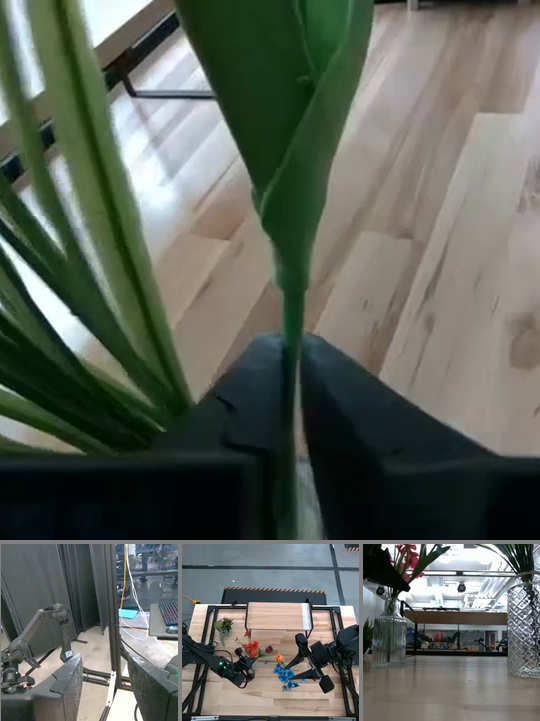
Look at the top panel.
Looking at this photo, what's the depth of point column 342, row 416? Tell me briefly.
The distance between the lens and point column 342, row 416 is 7.6 centimeters.
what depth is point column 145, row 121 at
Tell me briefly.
The distance between the lens and point column 145, row 121 is 50.5 centimeters.
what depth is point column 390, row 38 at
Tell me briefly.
In camera coordinates, point column 390, row 38 has a depth of 50.2 centimeters.
